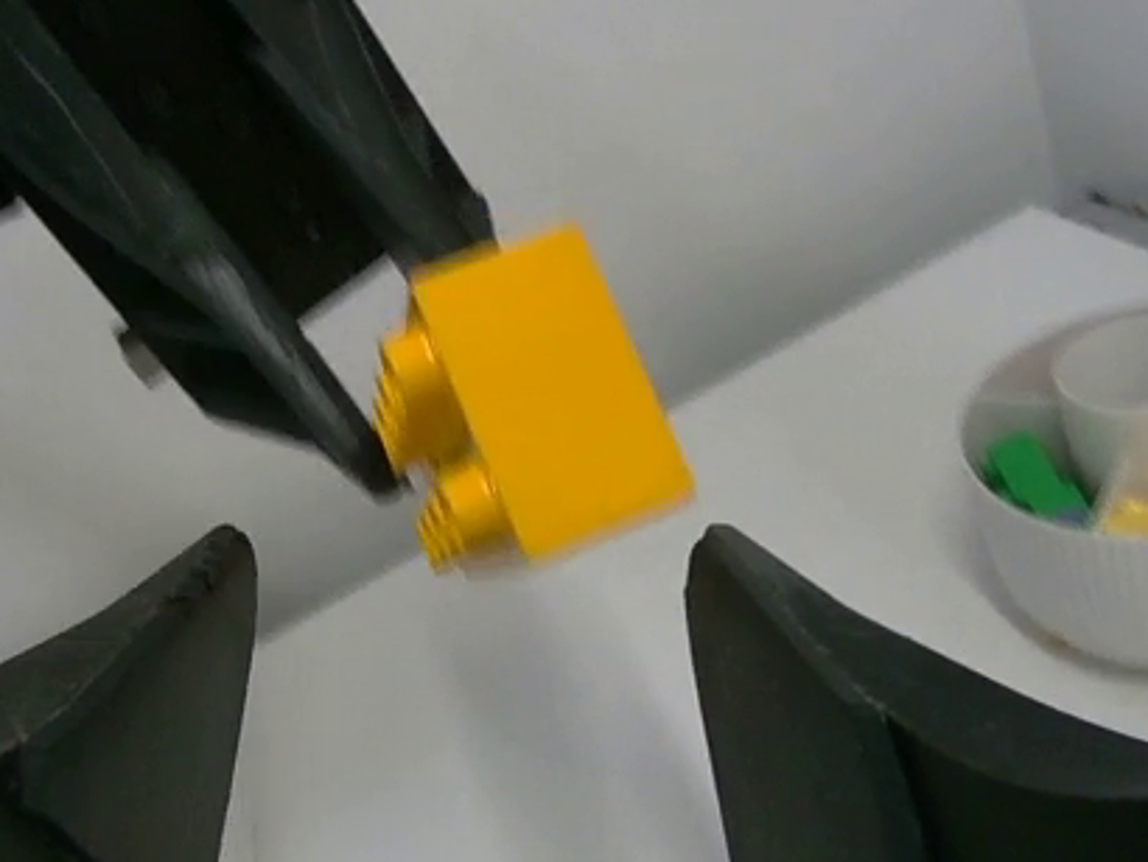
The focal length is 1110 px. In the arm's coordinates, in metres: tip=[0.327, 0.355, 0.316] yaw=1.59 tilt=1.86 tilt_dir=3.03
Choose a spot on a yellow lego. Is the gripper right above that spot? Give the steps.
Yellow lego: at (519, 396)
Where the gripper would land: (472, 555)
Error right in the image ≈ 0.021 m
Error up in the image ≈ -0.024 m (measured parallel to the ground, though from here the point appears above the landing spot)
Image right, in the arm's axes = (cos(yaw), sin(yaw)) = (cos(1.59), sin(1.59)) = (-0.019, 1.000)
Image up, in the arm's axes = (-sin(yaw), cos(yaw)) = (-1.000, -0.019)
Move = error right × image right + error up × image up = 0.021 × (-0.019, 1.000) + (-0.024) × (-1.000, -0.019) = (0.024, 0.021) m
New position = tip + move = (0.327, 0.355) + (0.024, 0.021) = (0.351, 0.376) m
Distance to move = √(0.024² + 0.021²) = 0.032 m
Lined up (within 0.02 m)? 0.032 ≥ 0.02, so no
